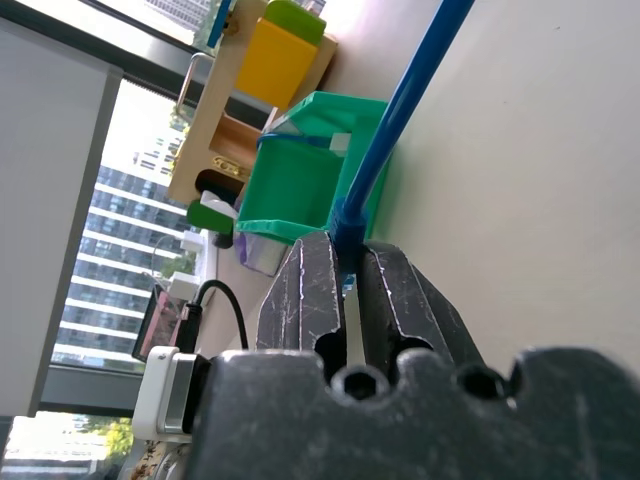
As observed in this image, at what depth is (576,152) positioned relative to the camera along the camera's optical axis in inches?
7.24

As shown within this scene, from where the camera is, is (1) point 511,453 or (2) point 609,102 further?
(2) point 609,102

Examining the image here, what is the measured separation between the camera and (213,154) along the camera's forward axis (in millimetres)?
489

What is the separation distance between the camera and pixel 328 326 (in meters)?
0.065

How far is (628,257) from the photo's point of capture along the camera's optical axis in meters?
0.153

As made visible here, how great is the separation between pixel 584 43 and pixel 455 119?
85 mm

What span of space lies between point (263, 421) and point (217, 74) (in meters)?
0.449

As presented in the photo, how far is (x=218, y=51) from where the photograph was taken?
0.431m

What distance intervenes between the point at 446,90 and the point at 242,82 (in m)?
0.271

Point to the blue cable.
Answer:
(399, 129)

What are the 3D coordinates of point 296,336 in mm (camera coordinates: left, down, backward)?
(3, 16, -65)

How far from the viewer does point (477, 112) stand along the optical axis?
0.249 meters

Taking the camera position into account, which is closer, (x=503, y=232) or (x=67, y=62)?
(x=503, y=232)

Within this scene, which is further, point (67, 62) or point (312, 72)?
point (67, 62)

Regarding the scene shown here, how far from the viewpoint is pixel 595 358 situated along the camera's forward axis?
5.9 cm

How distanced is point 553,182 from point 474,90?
9.7cm

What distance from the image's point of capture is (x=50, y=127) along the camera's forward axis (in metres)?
0.787

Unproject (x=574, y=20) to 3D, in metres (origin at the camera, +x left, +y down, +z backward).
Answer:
(-0.134, -0.113, -0.200)
